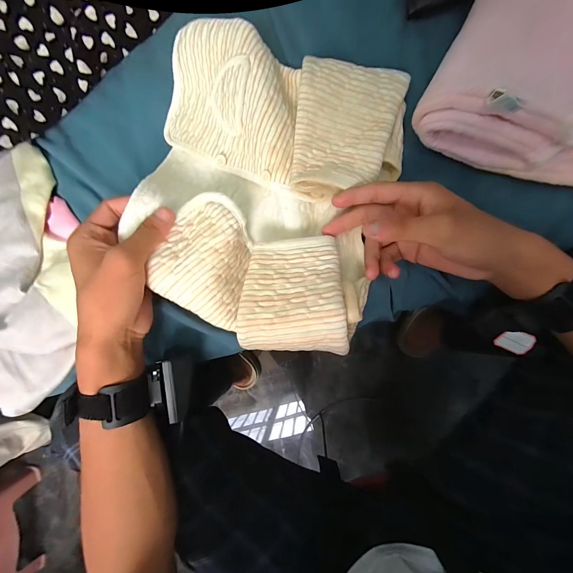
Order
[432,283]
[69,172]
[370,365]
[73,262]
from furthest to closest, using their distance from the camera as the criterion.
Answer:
[370,365] → [69,172] → [432,283] → [73,262]

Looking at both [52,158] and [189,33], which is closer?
[189,33]

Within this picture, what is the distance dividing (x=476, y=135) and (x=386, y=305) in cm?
17.5

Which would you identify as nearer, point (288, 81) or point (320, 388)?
point (288, 81)

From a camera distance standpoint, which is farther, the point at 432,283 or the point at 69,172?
the point at 69,172

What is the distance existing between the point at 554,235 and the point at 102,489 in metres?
0.486

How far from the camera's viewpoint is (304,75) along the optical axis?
0.867ft

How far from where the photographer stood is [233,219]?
0.837 feet

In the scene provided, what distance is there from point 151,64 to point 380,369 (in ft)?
2.579

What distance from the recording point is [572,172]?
254mm

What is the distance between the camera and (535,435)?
313 mm

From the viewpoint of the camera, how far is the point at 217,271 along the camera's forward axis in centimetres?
25.2

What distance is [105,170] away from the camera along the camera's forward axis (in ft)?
1.088

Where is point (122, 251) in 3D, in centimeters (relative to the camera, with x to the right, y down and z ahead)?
(-12.9, -2.7, 21.8)

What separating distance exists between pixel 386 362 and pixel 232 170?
0.662 m

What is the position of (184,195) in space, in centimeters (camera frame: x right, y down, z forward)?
(-9.9, -8.8, 27.0)

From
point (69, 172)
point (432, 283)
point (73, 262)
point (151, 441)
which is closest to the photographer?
point (73, 262)

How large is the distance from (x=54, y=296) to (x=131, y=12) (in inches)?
13.26

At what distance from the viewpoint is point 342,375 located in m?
0.779

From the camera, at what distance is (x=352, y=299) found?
23.8 cm

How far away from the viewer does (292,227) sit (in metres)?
0.286

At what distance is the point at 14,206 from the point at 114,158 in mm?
122

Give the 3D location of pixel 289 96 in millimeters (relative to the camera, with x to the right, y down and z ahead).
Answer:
(3, -202, 295)
